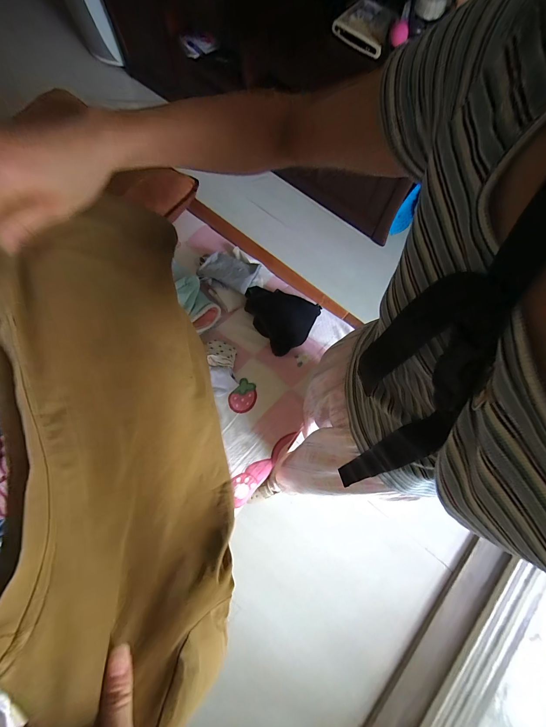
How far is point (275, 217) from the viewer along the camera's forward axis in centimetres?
144.0

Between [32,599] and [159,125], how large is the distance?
13.35 inches

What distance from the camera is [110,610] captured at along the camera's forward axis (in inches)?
7.76

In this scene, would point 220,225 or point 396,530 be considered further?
point 396,530

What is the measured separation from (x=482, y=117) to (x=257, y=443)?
2.536 feet

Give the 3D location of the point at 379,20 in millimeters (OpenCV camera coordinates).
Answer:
(394, -1268, 1136)

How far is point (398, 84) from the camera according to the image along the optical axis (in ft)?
0.743

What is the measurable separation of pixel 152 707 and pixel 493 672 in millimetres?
1487

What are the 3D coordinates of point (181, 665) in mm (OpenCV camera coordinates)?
(-72, 240, 244)

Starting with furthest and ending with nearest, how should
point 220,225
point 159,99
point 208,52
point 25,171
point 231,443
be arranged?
point 159,99
point 208,52
point 220,225
point 231,443
point 25,171

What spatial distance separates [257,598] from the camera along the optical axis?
1216 millimetres

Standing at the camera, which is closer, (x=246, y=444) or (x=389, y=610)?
(x=246, y=444)

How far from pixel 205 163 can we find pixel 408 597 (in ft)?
5.047

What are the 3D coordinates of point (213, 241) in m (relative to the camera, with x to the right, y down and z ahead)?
(-0.198, -0.402, 1.017)

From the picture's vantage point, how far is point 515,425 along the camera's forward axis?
17.4cm

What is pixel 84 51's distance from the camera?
5.227 ft

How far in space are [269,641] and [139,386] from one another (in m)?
1.331

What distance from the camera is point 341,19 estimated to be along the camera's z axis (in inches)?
46.38

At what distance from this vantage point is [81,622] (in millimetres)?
180

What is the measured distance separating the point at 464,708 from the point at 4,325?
5.462ft

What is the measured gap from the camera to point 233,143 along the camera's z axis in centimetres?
30.6

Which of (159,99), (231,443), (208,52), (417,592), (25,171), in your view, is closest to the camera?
(25,171)

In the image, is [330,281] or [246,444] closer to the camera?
[246,444]
